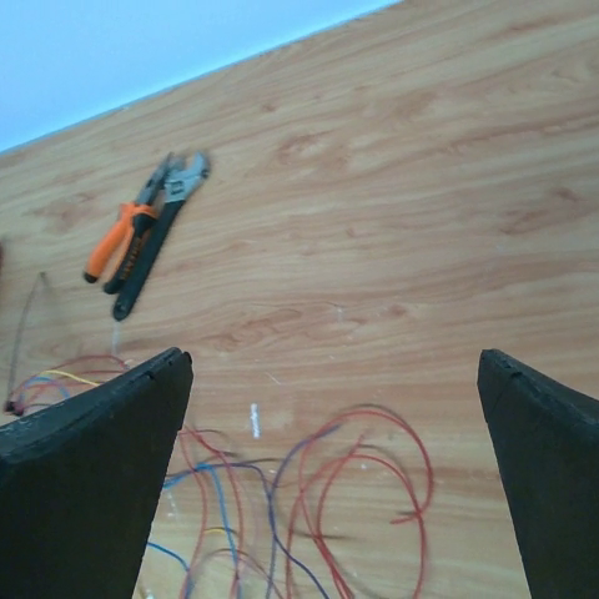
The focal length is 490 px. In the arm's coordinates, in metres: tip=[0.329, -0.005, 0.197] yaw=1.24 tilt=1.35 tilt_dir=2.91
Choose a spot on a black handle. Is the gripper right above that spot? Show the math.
Black handle: at (132, 286)
Going straight down, the gripper lands at: (444, 450)
Error right in the picture ~ -0.286 m
Error up in the picture ~ 0.170 m
Picture right, in the arm's axes = (cos(yaw), sin(yaw)) = (cos(1.24), sin(1.24)) = (0.325, 0.946)
Picture up, in the arm's axes = (-sin(yaw), cos(yaw)) = (-0.946, 0.325)
Move = error right * picture right + error up * picture up = -0.286 * (0.325, 0.946) + 0.170 * (-0.946, 0.325) = (-0.254, -0.215) m
Target = tip + move = (0.329, -0.005) + (-0.254, -0.215) = (0.075, -0.220) m
Distance to move = sqrt((-0.254)**2 + (-0.215)**2) = 0.333 m
Lined up (within 0.02 m)? 0.333 >= 0.02, so no
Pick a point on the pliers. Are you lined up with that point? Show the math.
Pliers: at (137, 233)
Going straight down, the gripper lands at: (444, 450)
Error right in the picture ~ -0.285 m
Error up in the picture ~ 0.226 m
Picture right, in the arm's axes = (cos(yaw), sin(yaw)) = (cos(1.24), sin(1.24)) = (0.325, 0.946)
Picture up, in the arm's axes = (-sin(yaw), cos(yaw)) = (-0.946, 0.325)
Move = error right * picture right + error up * picture up = -0.285 * (0.325, 0.946) + 0.226 * (-0.946, 0.325) = (-0.306, -0.196) m
Target = tip + move = (0.329, -0.005) + (-0.306, -0.196) = (0.023, -0.201) m
Distance to move = sqrt((-0.306)**2 + (-0.196)**2) = 0.363 m
Lined up (within 0.02 m)? 0.363 >= 0.02, so no
